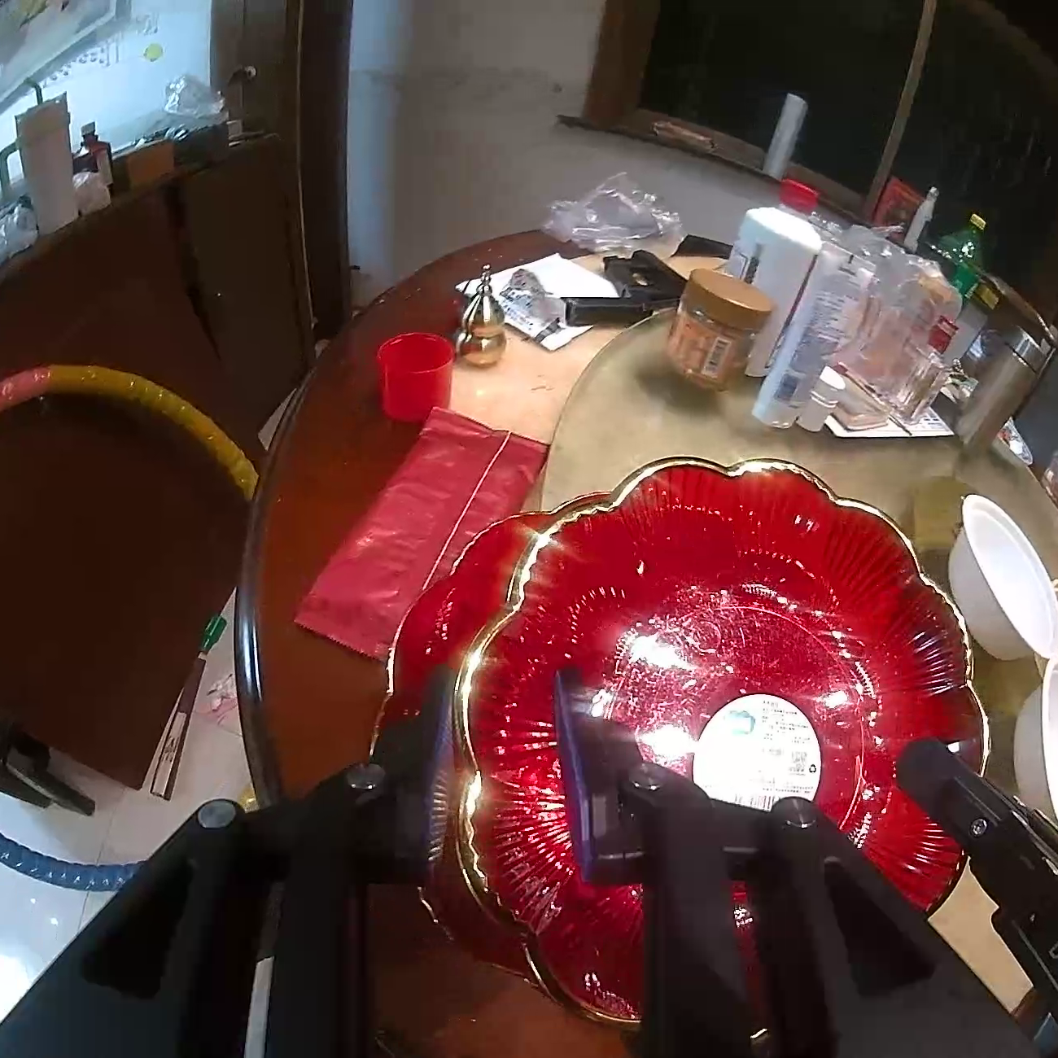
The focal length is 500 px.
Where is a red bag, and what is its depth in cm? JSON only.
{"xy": [423, 522], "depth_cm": 26.9}
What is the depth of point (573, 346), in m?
0.418
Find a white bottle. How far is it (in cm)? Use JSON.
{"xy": [777, 286], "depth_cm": 30.4}
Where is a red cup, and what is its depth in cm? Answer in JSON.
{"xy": [417, 377], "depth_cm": 31.1}
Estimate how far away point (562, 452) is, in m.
0.332
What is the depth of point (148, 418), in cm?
69.7
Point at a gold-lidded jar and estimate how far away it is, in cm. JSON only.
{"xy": [716, 330], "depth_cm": 31.9}
